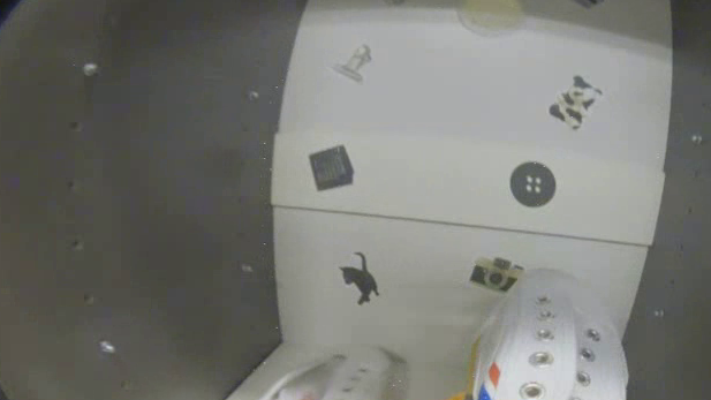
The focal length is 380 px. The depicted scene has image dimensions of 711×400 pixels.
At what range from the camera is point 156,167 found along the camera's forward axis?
0.209 meters

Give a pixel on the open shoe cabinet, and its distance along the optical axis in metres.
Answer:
(161, 209), 0.218 metres

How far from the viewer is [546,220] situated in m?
0.276

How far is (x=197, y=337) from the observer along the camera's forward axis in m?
0.246

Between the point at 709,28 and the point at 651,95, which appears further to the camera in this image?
the point at 651,95

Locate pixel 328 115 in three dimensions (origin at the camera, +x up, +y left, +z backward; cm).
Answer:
(8.5, 2.7, -32.9)

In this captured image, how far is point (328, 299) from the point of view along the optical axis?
1.120ft

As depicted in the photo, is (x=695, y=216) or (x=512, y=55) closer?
(x=695, y=216)

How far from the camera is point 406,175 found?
310mm

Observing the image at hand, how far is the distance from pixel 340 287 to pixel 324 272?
21 millimetres

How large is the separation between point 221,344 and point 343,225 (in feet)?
0.509

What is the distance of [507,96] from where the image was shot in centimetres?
28.4

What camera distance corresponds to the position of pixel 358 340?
0.337 meters

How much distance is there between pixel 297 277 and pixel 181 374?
6.17 inches

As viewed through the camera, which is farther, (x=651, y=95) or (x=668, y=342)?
(x=651, y=95)

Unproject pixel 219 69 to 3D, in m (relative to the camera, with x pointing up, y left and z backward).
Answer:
(0.109, 0.105, -0.249)

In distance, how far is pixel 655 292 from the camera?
8.74 inches

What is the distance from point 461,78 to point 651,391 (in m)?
0.332
